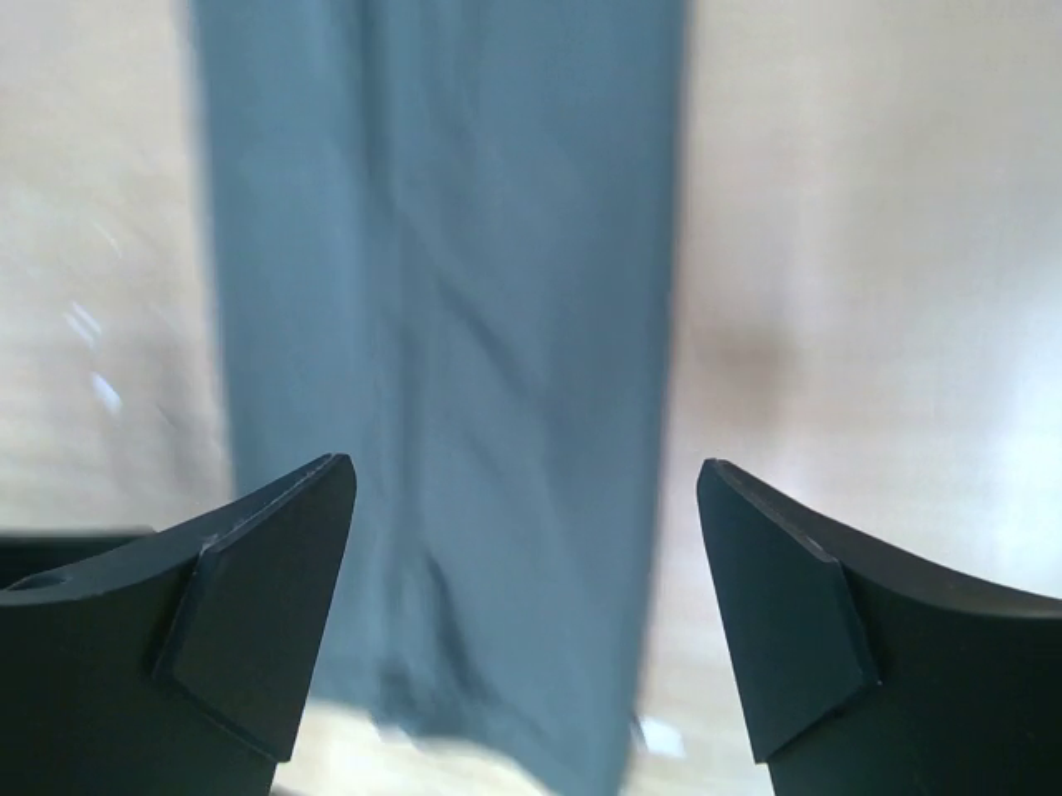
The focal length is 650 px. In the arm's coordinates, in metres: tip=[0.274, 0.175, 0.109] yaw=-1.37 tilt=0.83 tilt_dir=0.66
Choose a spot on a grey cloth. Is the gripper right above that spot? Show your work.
Grey cloth: at (443, 186)
Where the gripper would land: (643, 411)
Error right in the image ≈ -0.083 m
Error up in the image ≈ 0.083 m
Image right, in the arm's axes = (cos(yaw), sin(yaw)) = (cos(-1.37), sin(-1.37)) = (0.199, -0.980)
Image up, in the arm's axes = (-sin(yaw), cos(yaw)) = (0.980, 0.199)
Move = error right * image right + error up * image up = -0.083 * (0.199, -0.980) + 0.083 * (0.980, 0.199) = (0.065, 0.098) m
New position = tip + move = (0.274, 0.175) + (0.065, 0.098) = (0.339, 0.273) m
Distance to move = sqrt(0.065^2 + 0.098^2) = 0.118 m
Lined up (within 0.02 m)? 0.118 >= 0.02, so no
